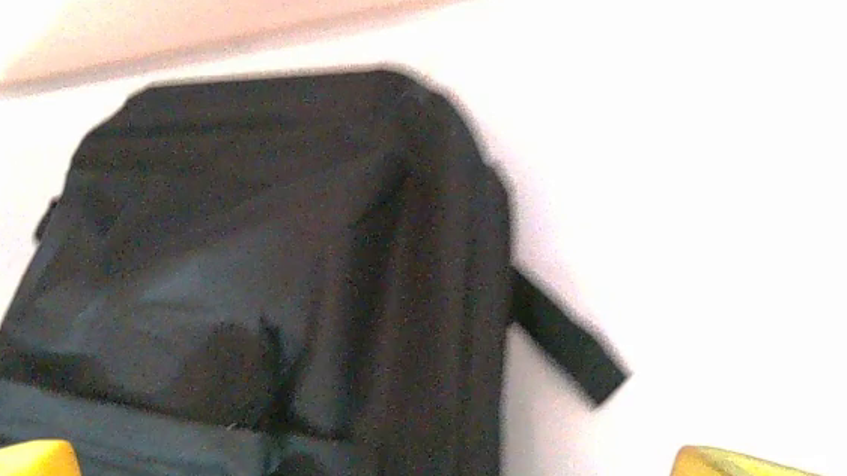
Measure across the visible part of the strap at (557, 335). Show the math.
Actual size ~ 2.1 cm
Edges: (543, 350), (572, 321)
Size in the image = sqrt((572 - 543)**2 + (350 - 321)**2) = 41 px
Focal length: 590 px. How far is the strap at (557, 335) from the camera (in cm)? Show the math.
Depth = focal length * actual size / size in the image = 590 * 2.1 / 41 = 30.2 cm
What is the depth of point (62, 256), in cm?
32.5
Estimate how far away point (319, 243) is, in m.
0.275
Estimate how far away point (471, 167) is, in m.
0.276
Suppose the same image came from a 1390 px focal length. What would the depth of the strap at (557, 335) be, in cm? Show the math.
Depth = focal length * actual size / size in the image = 1390 * 2.1 / 41 = 71.2 cm
